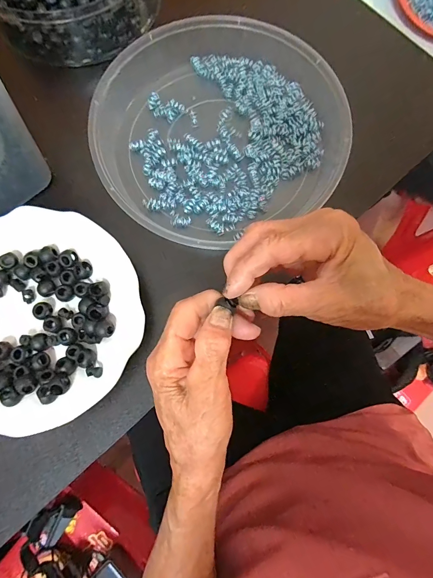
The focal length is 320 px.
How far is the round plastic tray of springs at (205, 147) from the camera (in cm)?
31.5
